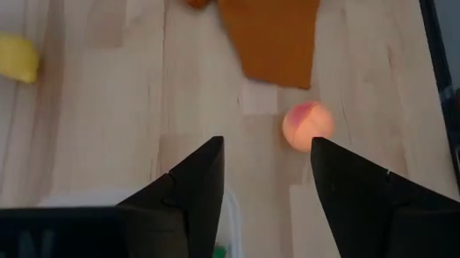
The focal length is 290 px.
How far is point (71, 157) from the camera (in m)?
0.303
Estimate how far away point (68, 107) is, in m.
0.315
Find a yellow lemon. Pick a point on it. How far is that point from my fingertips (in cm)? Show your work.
Where the fingertips would meet: pixel (269, 152), depth ≈ 11.0 cm
Yellow lemon: pixel (11, 55), depth ≈ 29.1 cm
Forward = object depth - fingertip depth = 29.1 - 11.0 = 18.1 cm
Right of the fingertips ≈ -25.0 cm
Down from the fingertips ≈ -6.8 cm
Total distance = √(forward² + right² + down²) = √(18.1² + (-25.0)² + (-6.8)²) = 31.6 cm
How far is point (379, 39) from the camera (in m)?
0.363
